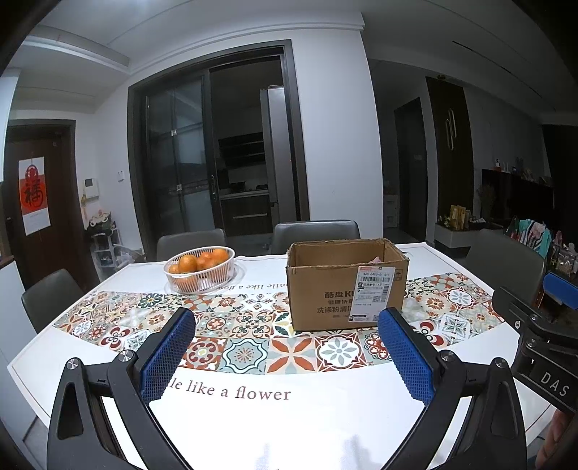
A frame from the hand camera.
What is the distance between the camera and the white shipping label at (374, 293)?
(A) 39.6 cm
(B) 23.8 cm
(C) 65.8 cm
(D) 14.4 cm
(A)
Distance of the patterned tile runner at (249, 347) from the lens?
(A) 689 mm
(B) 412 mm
(B)
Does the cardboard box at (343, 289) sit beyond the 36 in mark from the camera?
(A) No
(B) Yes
(A)
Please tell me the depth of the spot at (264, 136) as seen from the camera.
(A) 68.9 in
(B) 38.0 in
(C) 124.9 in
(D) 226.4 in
(A)
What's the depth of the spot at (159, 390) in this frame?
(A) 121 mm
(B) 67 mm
(B)
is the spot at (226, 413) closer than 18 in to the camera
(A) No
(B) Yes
(B)
